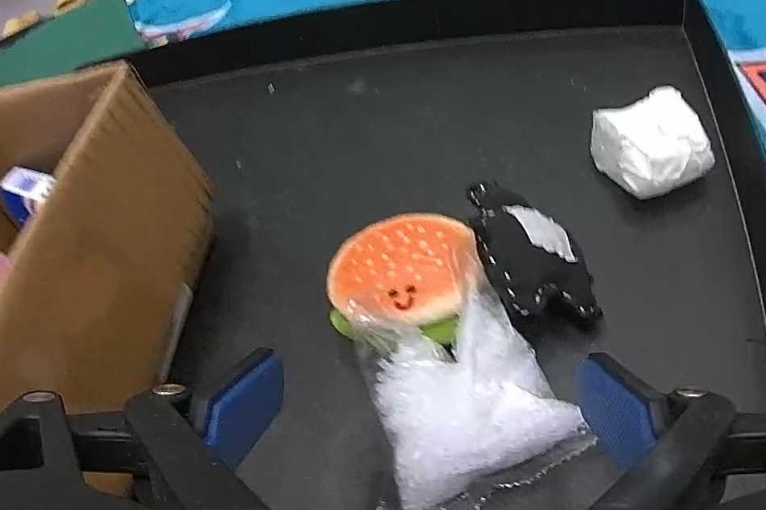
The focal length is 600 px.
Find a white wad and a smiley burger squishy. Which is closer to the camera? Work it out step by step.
White wad: pixel (650, 143), depth ≈ 22.7 cm
Smiley burger squishy: pixel (401, 273), depth ≈ 20.6 cm
Comparison: 20.6 < 22.7
Closer to the camera: smiley burger squishy
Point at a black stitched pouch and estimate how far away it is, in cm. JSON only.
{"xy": [533, 264], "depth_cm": 19.8}
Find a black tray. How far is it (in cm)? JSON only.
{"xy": [413, 87], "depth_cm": 31.7}
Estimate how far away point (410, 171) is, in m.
0.278
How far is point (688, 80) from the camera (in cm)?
28.2
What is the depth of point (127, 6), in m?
0.492
